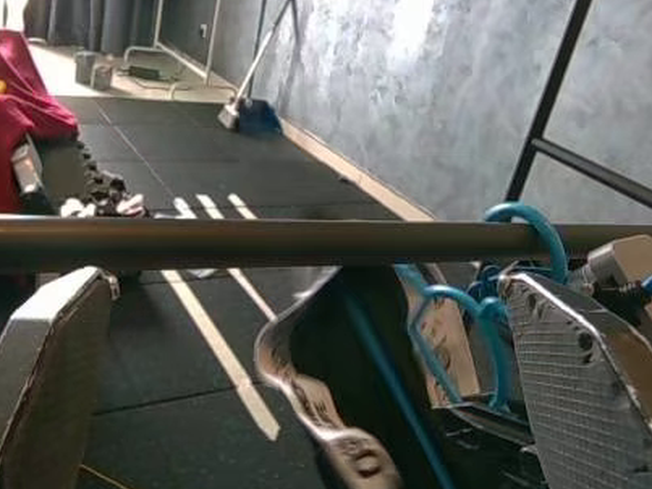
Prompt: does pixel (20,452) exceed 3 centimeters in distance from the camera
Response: yes

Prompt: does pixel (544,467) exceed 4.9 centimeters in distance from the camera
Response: yes

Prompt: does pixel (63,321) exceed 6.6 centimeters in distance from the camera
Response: yes

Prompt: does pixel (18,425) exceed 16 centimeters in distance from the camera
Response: no

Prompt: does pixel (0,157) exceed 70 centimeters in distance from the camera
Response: yes

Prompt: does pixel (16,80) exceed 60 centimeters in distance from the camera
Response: yes

